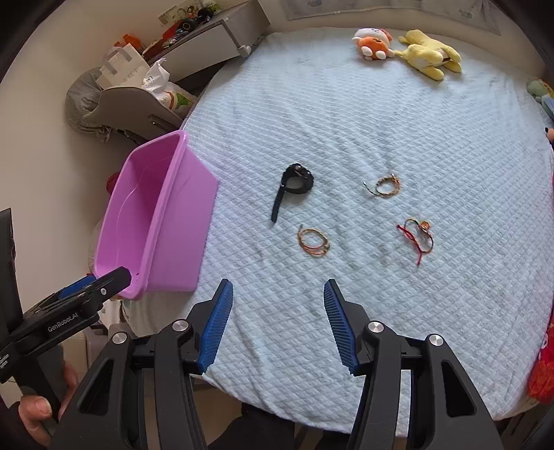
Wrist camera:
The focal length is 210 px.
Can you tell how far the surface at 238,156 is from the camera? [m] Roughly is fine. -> 0.54 meters from the camera.
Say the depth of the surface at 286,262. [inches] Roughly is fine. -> I'd estimate 17 inches.
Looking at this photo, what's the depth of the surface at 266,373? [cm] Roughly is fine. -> Depth: 36 centimeters.
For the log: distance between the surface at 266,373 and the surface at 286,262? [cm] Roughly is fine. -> I'd say 23 centimeters.
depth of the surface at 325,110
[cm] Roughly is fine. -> That's 49 centimeters.
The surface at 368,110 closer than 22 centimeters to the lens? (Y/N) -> N.
